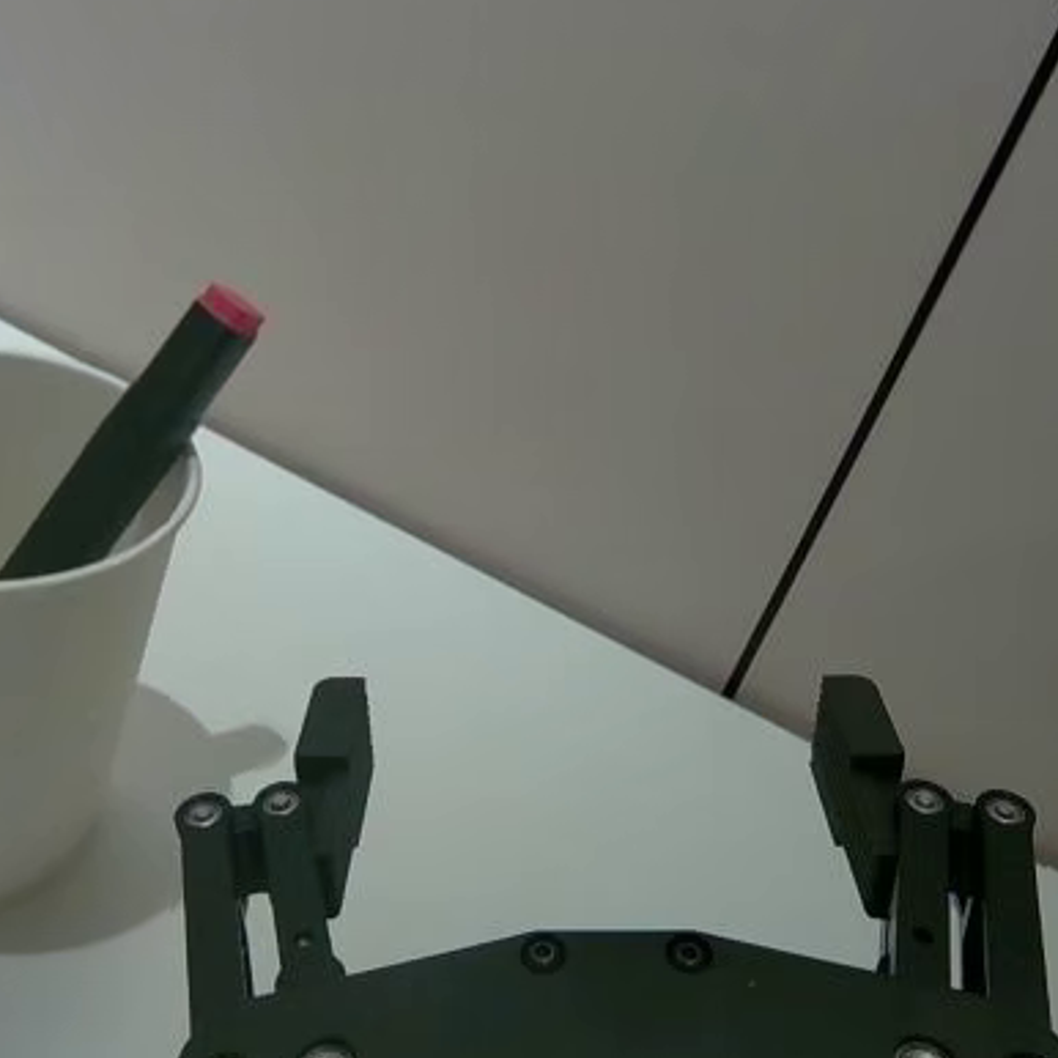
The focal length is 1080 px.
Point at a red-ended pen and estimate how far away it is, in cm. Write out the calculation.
Position in the image: (146, 428)
Opposite edges: (102, 425), (167, 470)
Size in the image = √((167 − 102)² + (470 − 425)²) = 79 px
True size ≈ 1.7 cm
Depth = focal length × true size / size in the image = 1080 × 1.7 / 79 = 23.2 cm
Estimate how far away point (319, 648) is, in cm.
36.5
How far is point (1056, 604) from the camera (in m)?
0.353
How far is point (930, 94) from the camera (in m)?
0.305
